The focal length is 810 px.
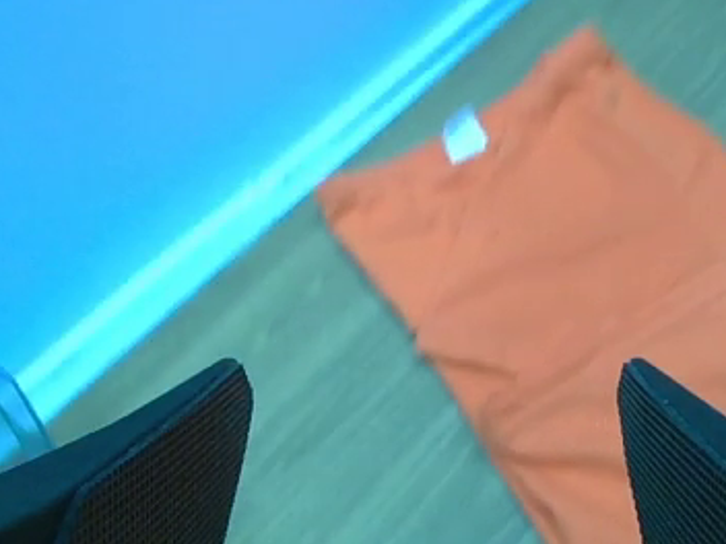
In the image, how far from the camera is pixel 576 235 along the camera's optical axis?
483 mm

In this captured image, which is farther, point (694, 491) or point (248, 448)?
point (248, 448)

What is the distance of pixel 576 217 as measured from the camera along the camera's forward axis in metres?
0.489

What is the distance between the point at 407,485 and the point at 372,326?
4.04 inches

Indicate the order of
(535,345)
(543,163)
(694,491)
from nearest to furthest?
(694,491) → (535,345) → (543,163)

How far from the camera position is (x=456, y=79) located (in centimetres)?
58.6

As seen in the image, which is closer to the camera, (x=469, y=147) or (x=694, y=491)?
(x=694, y=491)

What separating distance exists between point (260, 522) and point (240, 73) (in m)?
0.279

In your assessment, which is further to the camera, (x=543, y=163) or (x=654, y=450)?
(x=543, y=163)

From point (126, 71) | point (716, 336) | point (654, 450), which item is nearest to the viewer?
point (654, 450)

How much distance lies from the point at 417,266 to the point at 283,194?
0.131 metres

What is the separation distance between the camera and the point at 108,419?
20.13 inches

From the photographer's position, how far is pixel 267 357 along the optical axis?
19.76 inches

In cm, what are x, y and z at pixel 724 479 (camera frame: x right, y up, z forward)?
(4.1, -2.4, 8.7)

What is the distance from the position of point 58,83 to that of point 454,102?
256mm

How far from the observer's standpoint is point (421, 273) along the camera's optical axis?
48.8 cm

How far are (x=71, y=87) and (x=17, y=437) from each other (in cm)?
21.4

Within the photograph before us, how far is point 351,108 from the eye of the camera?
1.965 ft

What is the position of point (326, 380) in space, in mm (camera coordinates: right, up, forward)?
(-20, -64, 481)

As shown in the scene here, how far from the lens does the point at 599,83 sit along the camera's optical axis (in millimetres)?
543

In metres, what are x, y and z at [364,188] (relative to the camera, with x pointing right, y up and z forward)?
(0.002, 0.056, 0.552)

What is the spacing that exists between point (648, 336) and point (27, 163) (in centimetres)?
36.1

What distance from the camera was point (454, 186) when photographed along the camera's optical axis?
519mm
